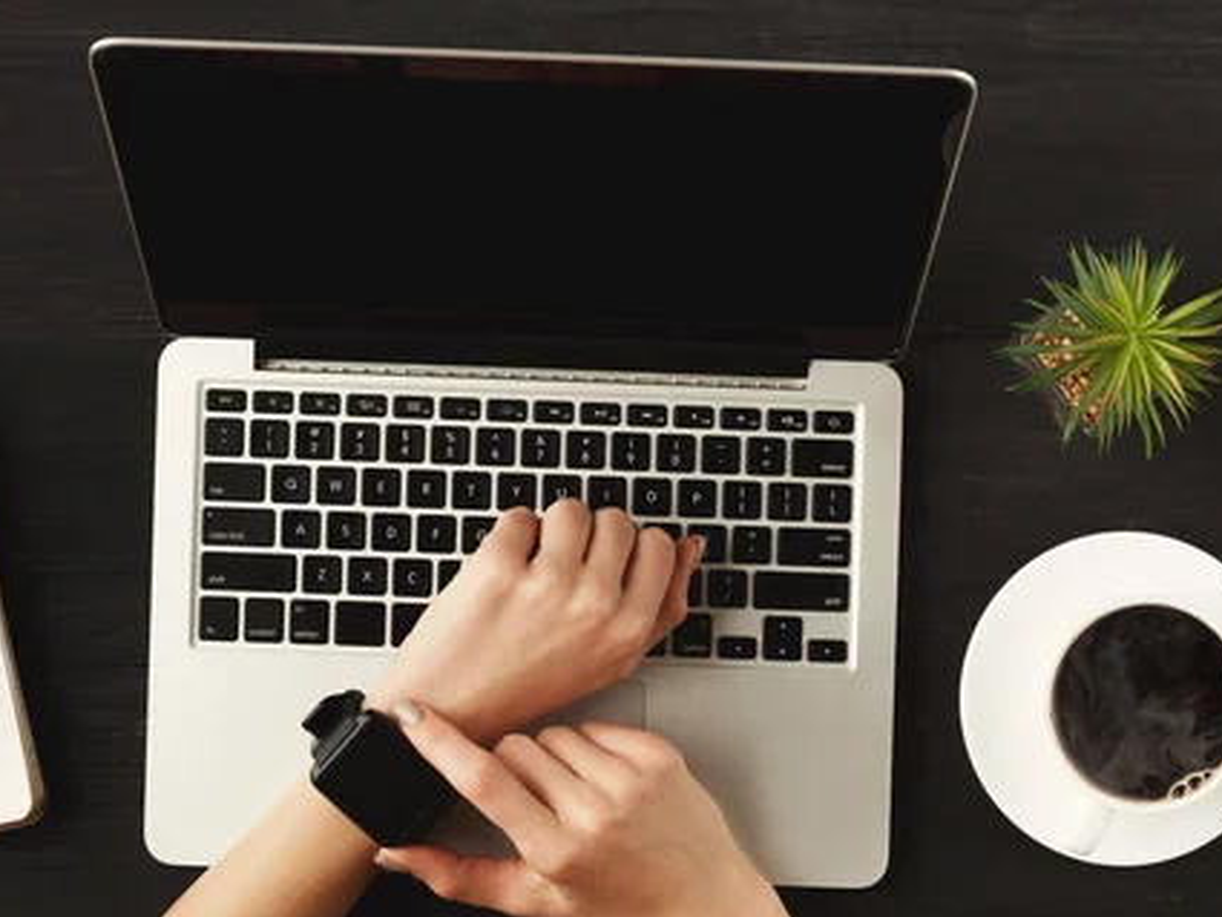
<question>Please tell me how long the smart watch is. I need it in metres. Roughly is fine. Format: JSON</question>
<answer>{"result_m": 0.07}</answer>
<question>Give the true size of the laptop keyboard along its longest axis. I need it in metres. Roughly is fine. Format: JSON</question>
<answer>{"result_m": 0.27}</answer>
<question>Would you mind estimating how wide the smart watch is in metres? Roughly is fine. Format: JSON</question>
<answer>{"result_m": 0.04}</answer>
